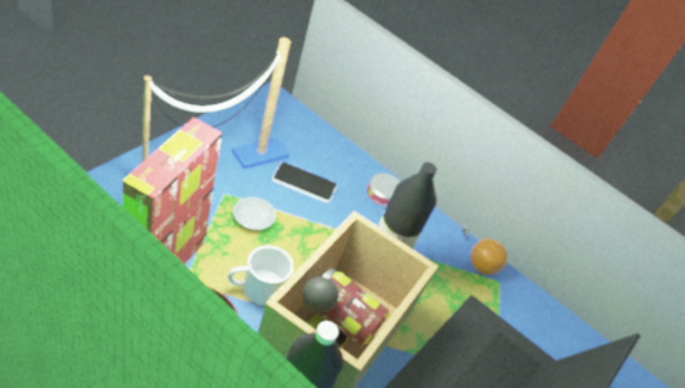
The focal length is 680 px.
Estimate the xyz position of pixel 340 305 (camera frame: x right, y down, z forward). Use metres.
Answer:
(-0.004, 0.210, 1.255)

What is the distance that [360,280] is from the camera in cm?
144.8

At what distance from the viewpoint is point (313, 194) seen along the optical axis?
1598 mm

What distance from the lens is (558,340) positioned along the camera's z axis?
1492 mm

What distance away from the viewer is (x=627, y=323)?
1623 mm

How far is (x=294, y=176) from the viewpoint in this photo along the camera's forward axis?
1.625 metres

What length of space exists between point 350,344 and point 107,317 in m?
0.610

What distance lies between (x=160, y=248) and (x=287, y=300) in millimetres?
573

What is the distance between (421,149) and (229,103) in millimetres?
567

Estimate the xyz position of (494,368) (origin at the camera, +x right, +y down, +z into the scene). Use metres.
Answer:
(0.314, 0.360, 1.379)

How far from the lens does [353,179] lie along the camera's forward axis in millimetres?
1681

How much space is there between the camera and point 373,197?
1.634 meters

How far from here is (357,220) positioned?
135.5 cm

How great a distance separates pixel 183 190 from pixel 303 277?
0.883ft

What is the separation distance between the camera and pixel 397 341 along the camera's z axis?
138.0 centimetres

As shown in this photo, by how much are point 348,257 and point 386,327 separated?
0.881ft

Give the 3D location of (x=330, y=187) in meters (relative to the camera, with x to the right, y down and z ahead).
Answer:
(-0.029, -0.015, 1.629)
